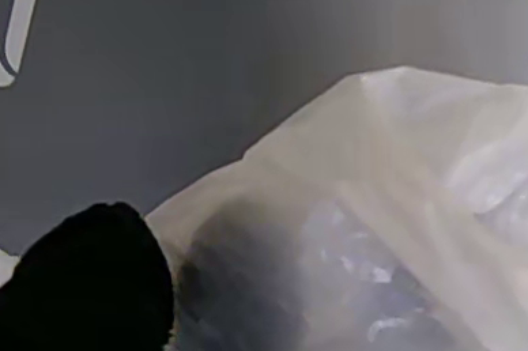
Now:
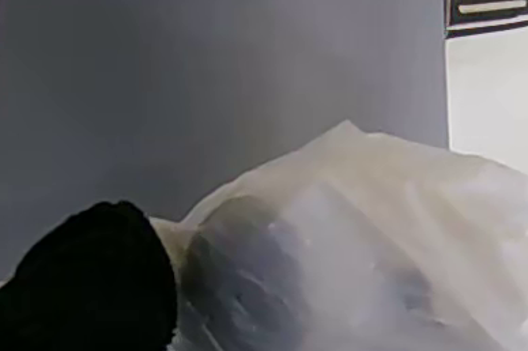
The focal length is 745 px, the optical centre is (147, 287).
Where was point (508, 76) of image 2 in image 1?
out of view
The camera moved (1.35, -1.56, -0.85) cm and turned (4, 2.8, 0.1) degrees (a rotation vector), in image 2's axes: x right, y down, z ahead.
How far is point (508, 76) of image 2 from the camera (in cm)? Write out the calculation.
Match in image 1: out of view, so can't triangulate
Depth by eye ≈ 38.9 cm
